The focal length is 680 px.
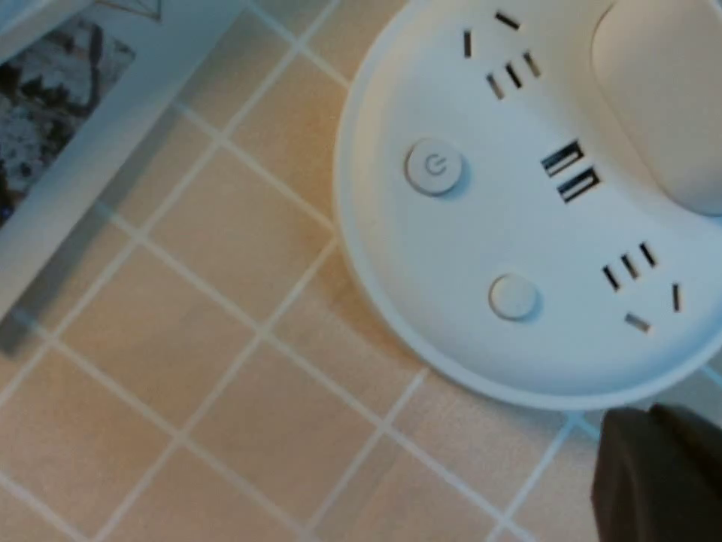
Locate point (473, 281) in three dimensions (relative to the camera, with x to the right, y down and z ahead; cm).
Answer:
(2.9, 0.3, 17.7)

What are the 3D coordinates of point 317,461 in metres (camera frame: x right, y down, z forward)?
(-0.013, 0.056, 0.200)

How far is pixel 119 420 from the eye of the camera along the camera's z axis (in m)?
0.198

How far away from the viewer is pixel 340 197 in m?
0.181

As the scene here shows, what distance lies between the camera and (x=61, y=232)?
0.200 m

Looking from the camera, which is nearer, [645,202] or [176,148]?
[645,202]

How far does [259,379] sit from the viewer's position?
0.658 feet

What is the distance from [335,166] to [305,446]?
0.267ft

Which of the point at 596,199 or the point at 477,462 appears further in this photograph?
the point at 477,462

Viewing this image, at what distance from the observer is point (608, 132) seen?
182 millimetres

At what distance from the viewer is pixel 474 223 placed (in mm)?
178

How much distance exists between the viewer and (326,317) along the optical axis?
0.203m

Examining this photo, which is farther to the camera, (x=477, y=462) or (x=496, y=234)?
(x=477, y=462)

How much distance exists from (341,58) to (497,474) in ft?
0.441

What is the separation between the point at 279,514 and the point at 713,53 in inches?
6.35

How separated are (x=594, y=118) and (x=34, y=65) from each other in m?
0.158

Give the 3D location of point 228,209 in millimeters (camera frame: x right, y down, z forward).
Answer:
(-39, -18, 204)

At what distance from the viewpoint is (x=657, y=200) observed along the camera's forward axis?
0.181 meters

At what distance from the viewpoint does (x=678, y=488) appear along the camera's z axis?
85mm

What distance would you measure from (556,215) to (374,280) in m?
0.052

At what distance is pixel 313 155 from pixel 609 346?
10.1cm
